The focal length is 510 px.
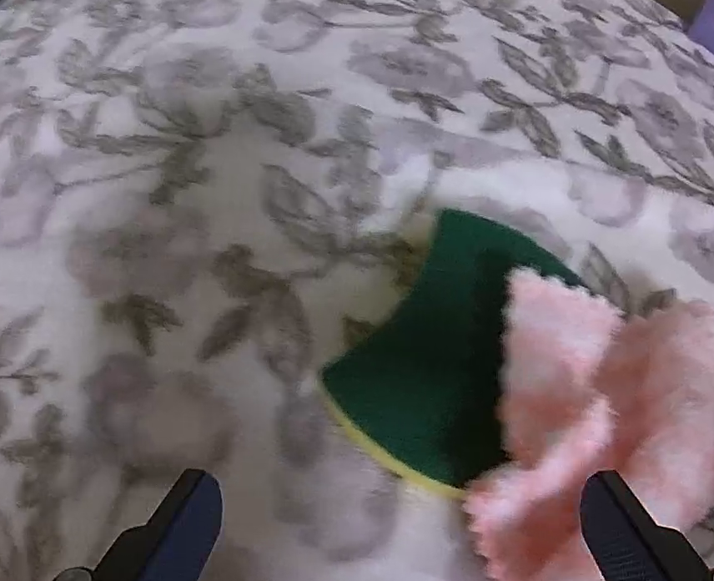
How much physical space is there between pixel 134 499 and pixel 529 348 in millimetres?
150

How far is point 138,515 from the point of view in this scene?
163mm

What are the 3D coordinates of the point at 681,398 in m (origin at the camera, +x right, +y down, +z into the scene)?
(0.106, 0.034, 0.140)

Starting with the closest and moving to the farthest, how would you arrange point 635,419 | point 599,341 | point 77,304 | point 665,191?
point 635,419
point 599,341
point 77,304
point 665,191

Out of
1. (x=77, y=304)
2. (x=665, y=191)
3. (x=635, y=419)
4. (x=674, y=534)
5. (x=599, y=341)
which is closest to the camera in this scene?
(x=674, y=534)

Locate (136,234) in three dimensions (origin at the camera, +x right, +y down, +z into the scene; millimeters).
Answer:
(-100, -27, 217)

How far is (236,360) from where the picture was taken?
193mm

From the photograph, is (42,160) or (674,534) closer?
(674,534)

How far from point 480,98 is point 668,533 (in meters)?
0.25

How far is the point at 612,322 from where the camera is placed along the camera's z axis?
173mm

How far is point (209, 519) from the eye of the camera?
0.339 ft

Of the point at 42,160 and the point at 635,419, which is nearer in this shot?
the point at 635,419

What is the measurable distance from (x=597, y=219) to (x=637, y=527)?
188mm

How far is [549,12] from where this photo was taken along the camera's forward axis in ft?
1.08

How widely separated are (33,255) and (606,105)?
0.33 metres

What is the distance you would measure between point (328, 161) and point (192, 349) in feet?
0.35

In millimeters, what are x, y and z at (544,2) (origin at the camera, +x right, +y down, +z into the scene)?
(141, -231, 338)

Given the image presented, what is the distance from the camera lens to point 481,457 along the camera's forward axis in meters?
0.15

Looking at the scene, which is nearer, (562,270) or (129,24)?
(562,270)

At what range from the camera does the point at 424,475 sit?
15.1cm

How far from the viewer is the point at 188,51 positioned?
0.28 m

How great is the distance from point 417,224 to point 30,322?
18.1 cm

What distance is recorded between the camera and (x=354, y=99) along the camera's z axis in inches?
10.40
